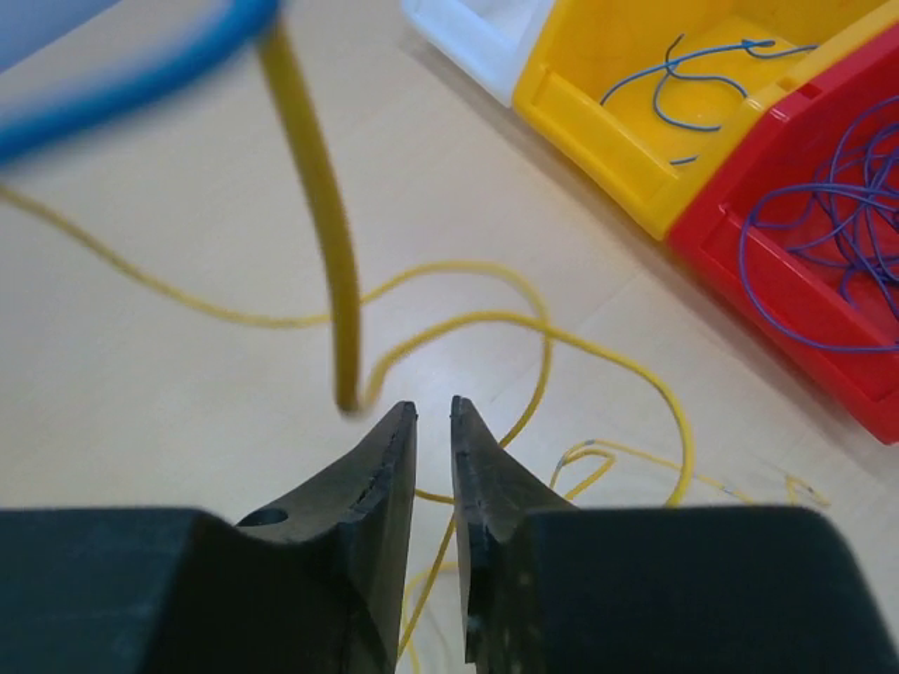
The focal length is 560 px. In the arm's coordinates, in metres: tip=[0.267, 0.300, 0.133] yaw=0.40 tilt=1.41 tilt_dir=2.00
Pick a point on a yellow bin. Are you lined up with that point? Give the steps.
Yellow bin: at (594, 42)
Where the gripper would land if it went straight down: (481, 509)
Offset right in the picture: about 0.075 m
Offset up in the picture: about 0.230 m
Picture right, in the arm's axes = (cos(yaw), sin(yaw)) = (cos(0.40), sin(0.40)) = (0.921, 0.389)
Picture up, in the arm's axes = (-sin(yaw), cos(yaw)) = (-0.389, 0.921)
Move = offset right * picture right + offset up * picture up = 0.075 * (0.921, 0.389) + 0.230 * (-0.389, 0.921) = (-0.020, 0.241) m
Goal = tip + move = (0.267, 0.300) + (-0.020, 0.241) = (0.247, 0.541) m
Length of the move = sqrt((-0.020)^2 + 0.241^2) = 0.242 m
Lined up (within 0.02 m)? 0.242 >= 0.02, so no
